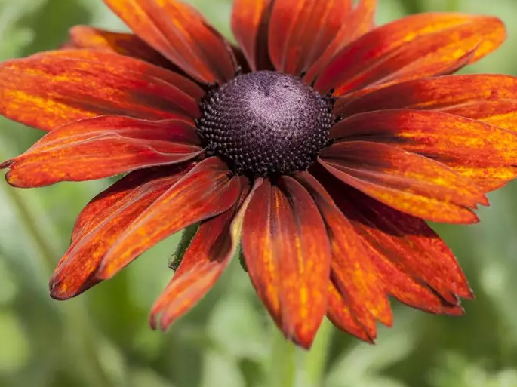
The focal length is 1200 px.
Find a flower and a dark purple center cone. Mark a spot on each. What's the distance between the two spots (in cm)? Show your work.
Flower: pixel (274, 144), depth ≈ 17.0 cm
Dark purple center cone: pixel (266, 124), depth ≈ 17.1 cm
Difference across the image ≈ 0.3 cm
Depth difference = 17.1 - 17.0 = 0.1 cm
Distance = √(difference across the image² + depth difference²) = √(0.3² + 0.1²) = 0.3 cm
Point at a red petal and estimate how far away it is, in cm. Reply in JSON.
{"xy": [87, 88], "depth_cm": 17.2}
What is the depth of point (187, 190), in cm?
15.8
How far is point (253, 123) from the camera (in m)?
0.171
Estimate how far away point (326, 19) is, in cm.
18.9
